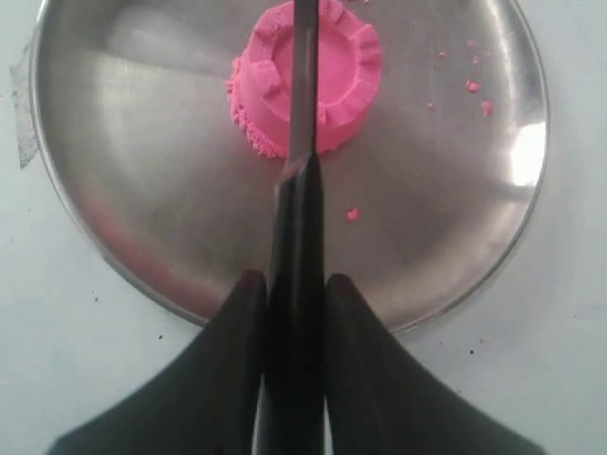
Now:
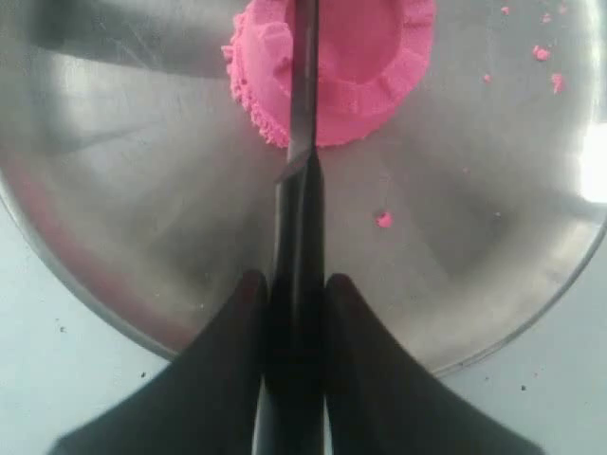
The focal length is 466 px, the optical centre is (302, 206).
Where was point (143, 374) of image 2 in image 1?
[160, 337]
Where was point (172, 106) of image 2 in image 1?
[185, 127]
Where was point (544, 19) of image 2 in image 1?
[474, 61]
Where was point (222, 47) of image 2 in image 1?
[224, 83]
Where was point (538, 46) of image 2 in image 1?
[469, 81]
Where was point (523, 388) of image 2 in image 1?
[471, 352]
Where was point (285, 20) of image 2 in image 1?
[271, 58]
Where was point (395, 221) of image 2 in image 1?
[361, 215]
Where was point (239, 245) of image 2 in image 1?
[238, 231]
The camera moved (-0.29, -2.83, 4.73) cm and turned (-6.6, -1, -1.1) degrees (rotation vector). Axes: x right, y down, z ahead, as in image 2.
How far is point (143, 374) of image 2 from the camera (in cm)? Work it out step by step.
Same point in image 1: (160, 337)
Lens distortion: small
With the camera's turn undone = (160, 337) rotated by (6.6, 1, 1.1) degrees = (170, 278)
Disparity in y = 278 - 374 = -96 px
Pixels from centre = 278 - 206 = 72 px
Depth = (focal length · move down - pixels from centre · move ahead) / disparity = (466 · (-2.83) - 72 · 4.73) / (-96) = (-1318.78 - 340.56) / (-96) = -1659.34 / (-96) = 17.3 cm
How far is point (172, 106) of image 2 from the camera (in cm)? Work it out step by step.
Same point in image 1: (185, 127)
Lens distortion: small
With the camera's turn undone = (185, 127) rotated by (6.6, 1, 1.1) degrees = (193, 69)
Disparity in y = 69 - 106 = -37 px
Pixels from centre = 69 - 206 = -137 px
Depth = (focal length · move down - pixels from centre · move ahead) / disparity = (466 · (-2.83) - (-137) · 4.73) / (-37) = (-1318.78 - (-648.01)) / (-37) = -670.77 / (-37) = 18.1 cm
